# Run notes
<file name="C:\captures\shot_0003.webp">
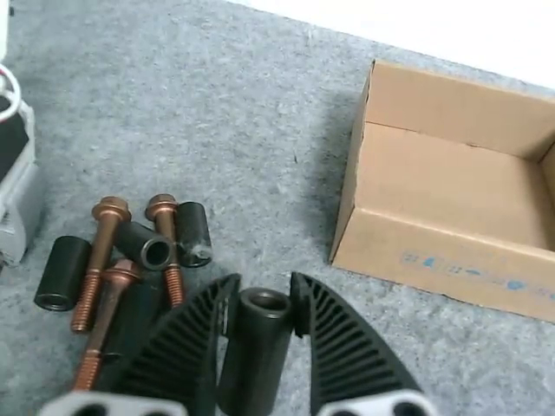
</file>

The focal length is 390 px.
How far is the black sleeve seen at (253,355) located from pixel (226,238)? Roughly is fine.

12 cm

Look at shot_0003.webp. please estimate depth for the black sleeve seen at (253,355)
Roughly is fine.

12 cm

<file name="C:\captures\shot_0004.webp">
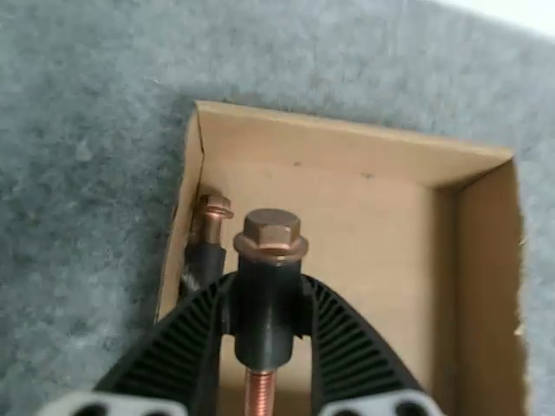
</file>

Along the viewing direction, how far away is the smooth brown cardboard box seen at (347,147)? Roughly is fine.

21 cm

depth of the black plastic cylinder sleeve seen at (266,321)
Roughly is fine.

12 cm

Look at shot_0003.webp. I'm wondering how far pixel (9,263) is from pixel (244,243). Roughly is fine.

12 cm

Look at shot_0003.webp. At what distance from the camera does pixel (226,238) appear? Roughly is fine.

23 cm

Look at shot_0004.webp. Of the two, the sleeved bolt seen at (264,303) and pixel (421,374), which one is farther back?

pixel (421,374)

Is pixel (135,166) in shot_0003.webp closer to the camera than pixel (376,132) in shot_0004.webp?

no

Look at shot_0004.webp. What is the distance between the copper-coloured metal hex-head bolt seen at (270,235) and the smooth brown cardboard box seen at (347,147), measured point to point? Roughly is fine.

11 cm

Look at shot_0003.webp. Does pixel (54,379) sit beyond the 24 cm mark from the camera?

no

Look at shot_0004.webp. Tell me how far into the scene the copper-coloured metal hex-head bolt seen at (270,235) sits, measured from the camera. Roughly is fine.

11 cm

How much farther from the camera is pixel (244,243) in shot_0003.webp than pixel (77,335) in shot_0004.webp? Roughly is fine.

4 cm

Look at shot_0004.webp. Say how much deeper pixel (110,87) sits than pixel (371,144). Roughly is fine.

3 cm

